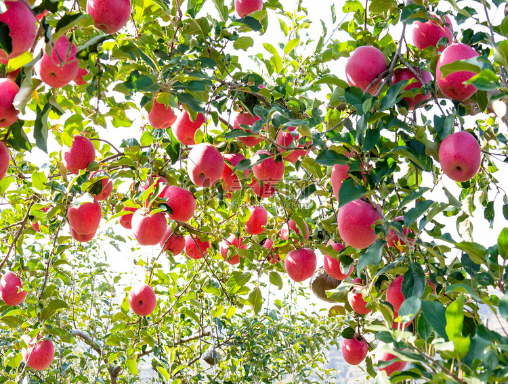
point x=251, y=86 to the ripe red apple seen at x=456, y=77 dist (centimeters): 33.7
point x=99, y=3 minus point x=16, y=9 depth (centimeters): 17.6
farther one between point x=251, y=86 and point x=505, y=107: point x=251, y=86
